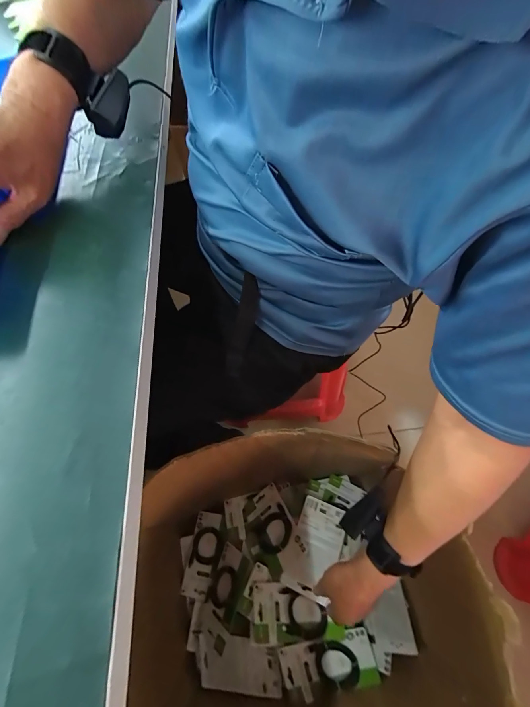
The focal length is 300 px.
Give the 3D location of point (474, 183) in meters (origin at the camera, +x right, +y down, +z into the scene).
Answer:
(0.104, -0.084, 0.151)

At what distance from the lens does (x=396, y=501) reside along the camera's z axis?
0.377 meters

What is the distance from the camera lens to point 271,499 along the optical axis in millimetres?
752

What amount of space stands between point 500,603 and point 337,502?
1.417ft

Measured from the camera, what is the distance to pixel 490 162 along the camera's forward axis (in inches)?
5.57

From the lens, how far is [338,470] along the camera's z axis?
79.2cm

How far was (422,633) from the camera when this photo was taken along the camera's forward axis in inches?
23.41

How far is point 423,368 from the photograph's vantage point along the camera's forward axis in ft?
3.006

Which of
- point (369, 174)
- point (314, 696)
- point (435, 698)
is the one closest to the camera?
point (369, 174)

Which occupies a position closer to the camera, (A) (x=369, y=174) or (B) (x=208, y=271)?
(A) (x=369, y=174)

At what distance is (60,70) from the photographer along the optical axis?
296mm

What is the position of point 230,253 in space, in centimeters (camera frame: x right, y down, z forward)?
(-4.0, -11.6, 35.3)

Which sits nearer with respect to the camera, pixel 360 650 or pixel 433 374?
pixel 433 374

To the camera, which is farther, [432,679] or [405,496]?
[432,679]

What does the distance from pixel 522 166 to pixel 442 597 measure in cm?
75.1

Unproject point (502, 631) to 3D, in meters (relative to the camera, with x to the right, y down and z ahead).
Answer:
(0.283, 0.330, 0.361)

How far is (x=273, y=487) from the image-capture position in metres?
0.766

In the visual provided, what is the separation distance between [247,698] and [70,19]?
110.9 centimetres

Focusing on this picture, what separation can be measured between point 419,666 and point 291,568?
0.896 feet

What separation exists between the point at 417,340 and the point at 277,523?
26.43 inches

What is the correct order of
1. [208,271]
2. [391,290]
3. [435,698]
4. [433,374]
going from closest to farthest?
1. [433,374]
2. [391,290]
3. [208,271]
4. [435,698]

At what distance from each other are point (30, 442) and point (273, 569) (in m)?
0.598

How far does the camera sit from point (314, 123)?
0.165m
